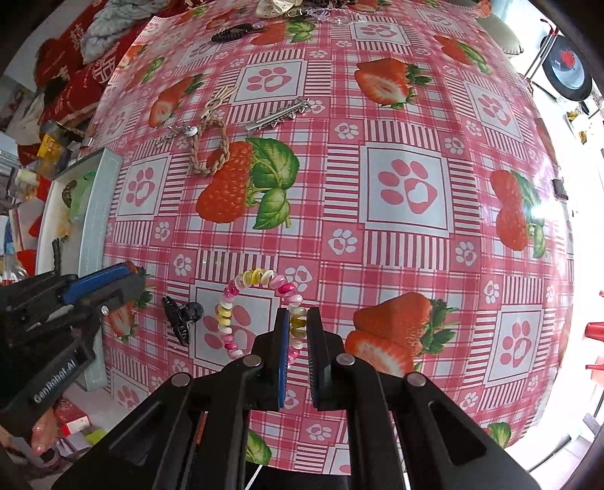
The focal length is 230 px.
* **the tablecloth at (408,189) depth (from camera):** 15 centimetres
* **pixel (333,93) camera depth:** 17 centimetres
* **pixel (339,255) distance from viewpoint:** 16 centimetres
* **pixel (271,128) camera distance:** 18 centimetres
* **range offset pixel (228,71) behind pixel (301,162):** 3 centimetres
